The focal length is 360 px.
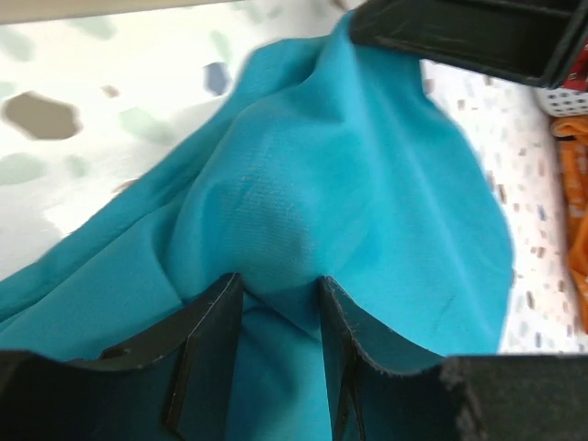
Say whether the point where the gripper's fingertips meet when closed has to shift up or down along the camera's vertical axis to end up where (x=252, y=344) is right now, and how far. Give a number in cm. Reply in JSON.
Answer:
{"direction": "down", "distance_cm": 2.2}

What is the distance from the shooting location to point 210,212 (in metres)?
0.125

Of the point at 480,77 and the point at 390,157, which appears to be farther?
the point at 480,77

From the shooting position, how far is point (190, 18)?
15.6 centimetres

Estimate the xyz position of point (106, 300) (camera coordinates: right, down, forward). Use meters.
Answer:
(-0.057, 0.023, 0.105)

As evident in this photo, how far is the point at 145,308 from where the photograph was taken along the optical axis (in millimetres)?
108

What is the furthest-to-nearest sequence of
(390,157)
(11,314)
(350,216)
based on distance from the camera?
1. (390,157)
2. (350,216)
3. (11,314)

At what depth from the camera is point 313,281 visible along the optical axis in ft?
0.454

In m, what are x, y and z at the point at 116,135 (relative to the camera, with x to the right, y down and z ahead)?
(-0.070, -0.033, 0.135)

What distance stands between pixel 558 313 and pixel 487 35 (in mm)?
401

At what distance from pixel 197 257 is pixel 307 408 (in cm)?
7.0

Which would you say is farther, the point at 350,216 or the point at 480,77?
the point at 480,77

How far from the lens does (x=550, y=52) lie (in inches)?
5.04

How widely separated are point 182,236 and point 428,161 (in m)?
0.139

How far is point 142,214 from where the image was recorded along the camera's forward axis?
136mm

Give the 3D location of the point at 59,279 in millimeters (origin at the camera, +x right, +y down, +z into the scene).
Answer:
(-80, 19, 118)

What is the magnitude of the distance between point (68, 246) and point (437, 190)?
0.575ft

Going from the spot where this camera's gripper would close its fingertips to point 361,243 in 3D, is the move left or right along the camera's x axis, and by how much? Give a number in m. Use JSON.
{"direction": "right", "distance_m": 0.035}

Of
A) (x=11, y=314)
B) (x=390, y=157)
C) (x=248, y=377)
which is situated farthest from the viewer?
(x=390, y=157)

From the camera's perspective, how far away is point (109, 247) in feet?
0.379

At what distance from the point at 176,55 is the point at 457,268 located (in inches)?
6.84

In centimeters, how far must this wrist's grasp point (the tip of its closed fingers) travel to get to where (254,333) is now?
2.3

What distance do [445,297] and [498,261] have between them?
6.0 cm

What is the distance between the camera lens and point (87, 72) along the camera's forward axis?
130 mm

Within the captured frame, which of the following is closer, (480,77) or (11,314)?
(11,314)

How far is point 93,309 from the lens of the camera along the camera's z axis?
4.09 inches

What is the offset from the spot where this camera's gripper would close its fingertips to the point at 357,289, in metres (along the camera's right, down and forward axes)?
(0.034, 0.005, 0.011)
